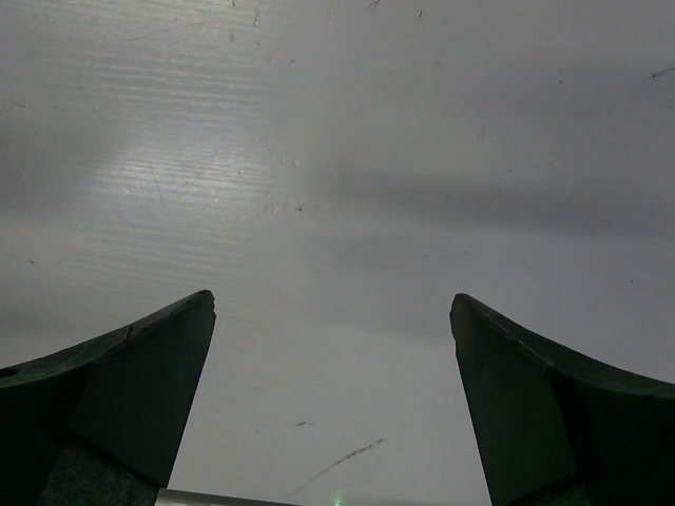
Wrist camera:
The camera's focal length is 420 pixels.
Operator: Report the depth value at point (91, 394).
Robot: 8.0 centimetres
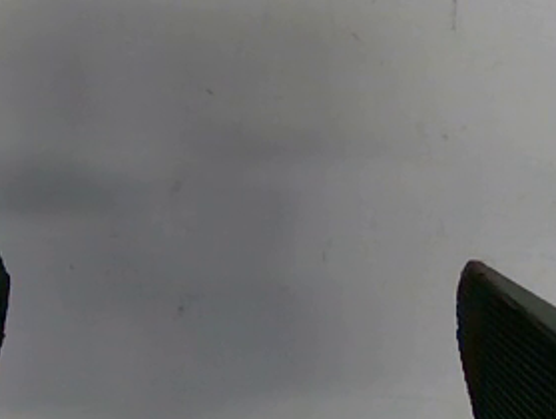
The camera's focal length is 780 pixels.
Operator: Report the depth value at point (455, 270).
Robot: 28.4 centimetres
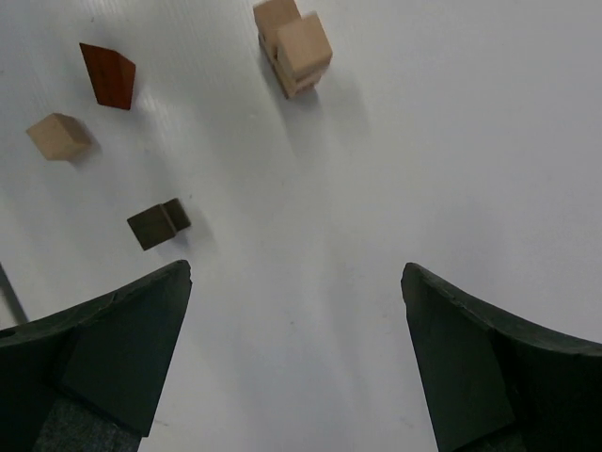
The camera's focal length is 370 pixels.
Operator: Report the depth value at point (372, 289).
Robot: 38.7 centimetres
